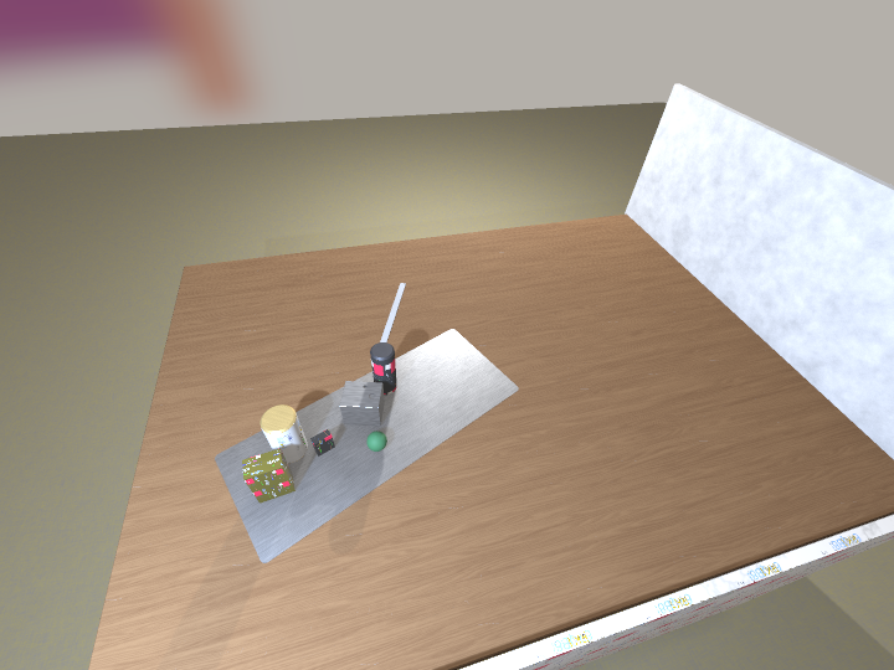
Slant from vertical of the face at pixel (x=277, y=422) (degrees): 90
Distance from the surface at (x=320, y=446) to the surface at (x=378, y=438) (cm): 11.7
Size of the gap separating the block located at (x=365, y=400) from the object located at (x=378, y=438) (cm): 2.9
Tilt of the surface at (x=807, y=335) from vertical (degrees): 0
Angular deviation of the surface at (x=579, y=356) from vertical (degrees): 90
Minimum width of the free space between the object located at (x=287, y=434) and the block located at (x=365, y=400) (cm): 8.4
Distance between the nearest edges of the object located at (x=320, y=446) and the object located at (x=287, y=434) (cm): 1.5
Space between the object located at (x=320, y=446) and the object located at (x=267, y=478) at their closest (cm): 5.8
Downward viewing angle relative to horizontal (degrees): 46
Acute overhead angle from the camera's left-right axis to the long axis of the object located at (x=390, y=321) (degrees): 82
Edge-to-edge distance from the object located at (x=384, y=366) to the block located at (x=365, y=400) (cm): 1.5
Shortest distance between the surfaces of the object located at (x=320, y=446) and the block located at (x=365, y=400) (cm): 4.7
